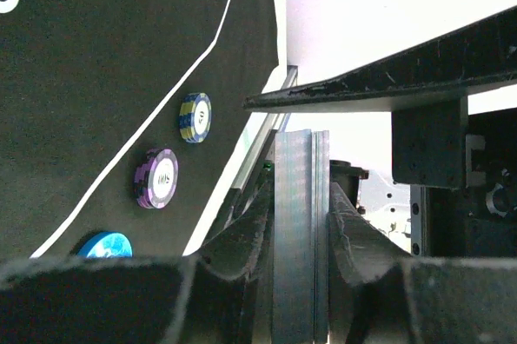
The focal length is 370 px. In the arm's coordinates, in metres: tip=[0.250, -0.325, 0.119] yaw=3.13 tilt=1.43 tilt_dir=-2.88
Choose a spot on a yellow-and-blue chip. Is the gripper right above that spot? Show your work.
Yellow-and-blue chip: pixel (195, 115)
Going straight down, the gripper lands at: (46, 161)
Gap right in the picture ≈ 0.127 m
Gap up in the picture ≈ -0.051 m (as if seen from straight overhead; perspective puts the point's pixel above the landing spot)
Picture right, in the arm's axes = (cos(yaw), sin(yaw)) = (cos(3.13), sin(3.13)) = (-1.000, 0.012)
Picture up, in the arm's axes = (-sin(yaw), cos(yaw)) = (-0.012, -1.000)
Move = gap right × picture right + gap up × picture up = 0.127 × (-1.000, 0.012) + (-0.051) × (-0.012, -1.000) = (-0.126, 0.053) m
Target = tip + move = (0.250, -0.325) + (-0.126, 0.053) = (0.124, -0.272) m
Length of the move = √((-0.126)² + 0.053²) = 0.137 m
Lined up (within 0.02 m)? 0.137 ≥ 0.02, so no
